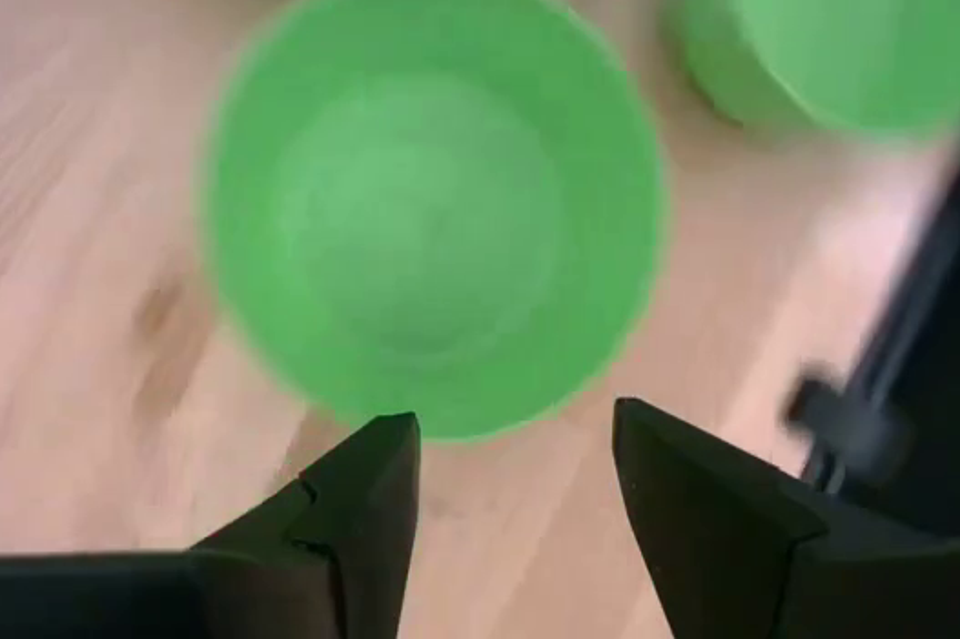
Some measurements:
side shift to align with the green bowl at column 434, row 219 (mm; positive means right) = -18
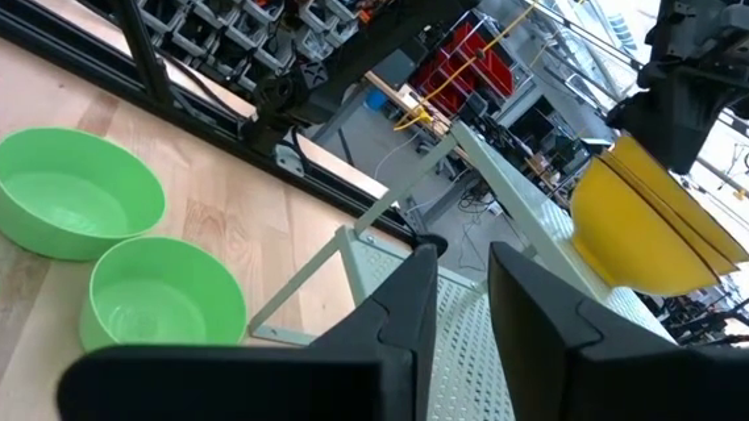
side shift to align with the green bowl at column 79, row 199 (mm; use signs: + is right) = -311
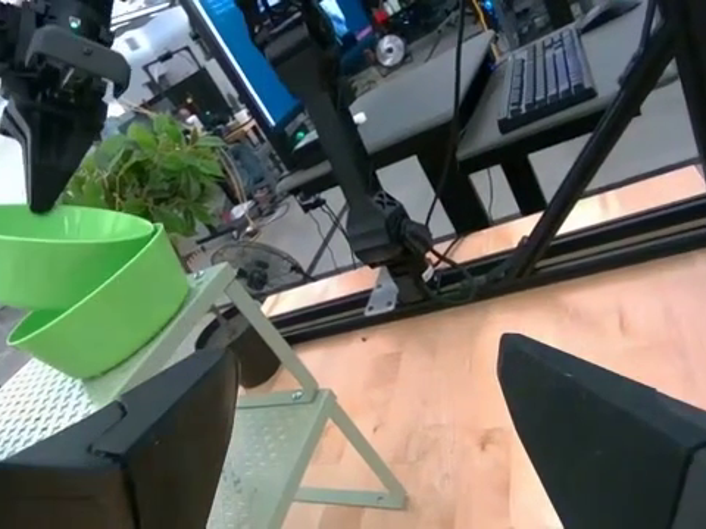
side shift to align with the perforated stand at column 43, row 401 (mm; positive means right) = -186
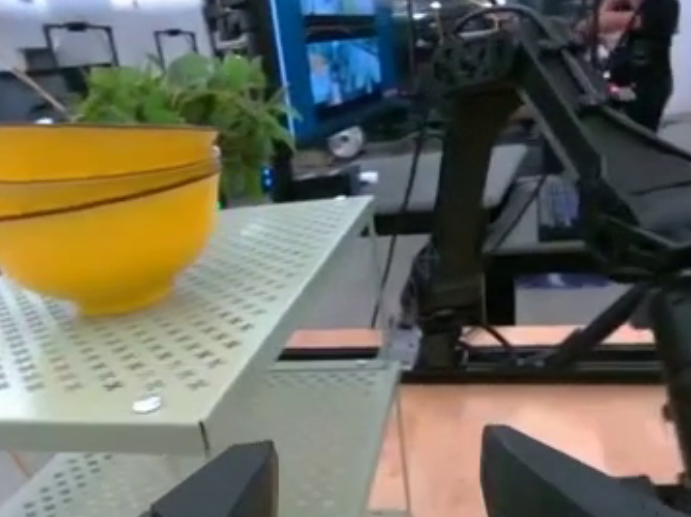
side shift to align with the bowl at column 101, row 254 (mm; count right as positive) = -98
